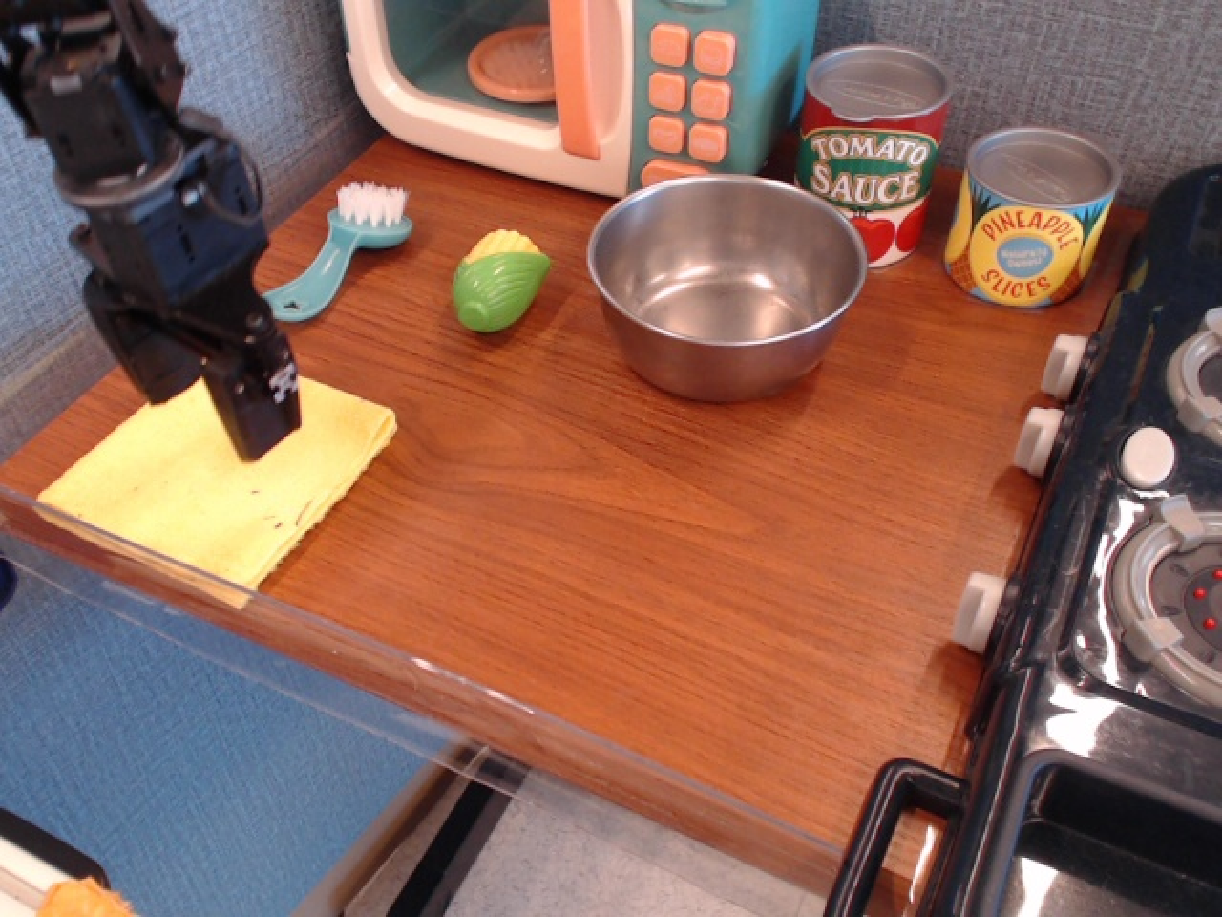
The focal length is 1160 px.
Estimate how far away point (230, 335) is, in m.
0.390
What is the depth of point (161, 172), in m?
0.360
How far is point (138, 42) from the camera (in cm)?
33.7
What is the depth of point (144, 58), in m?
0.340
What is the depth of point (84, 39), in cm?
35.1
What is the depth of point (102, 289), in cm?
42.0
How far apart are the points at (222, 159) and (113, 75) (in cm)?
5.0
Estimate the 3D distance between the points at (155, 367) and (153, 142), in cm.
10.9
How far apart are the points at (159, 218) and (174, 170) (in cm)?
1.7
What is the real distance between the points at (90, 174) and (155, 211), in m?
0.021
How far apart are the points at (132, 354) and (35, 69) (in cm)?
12.1
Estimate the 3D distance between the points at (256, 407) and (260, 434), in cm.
1.0
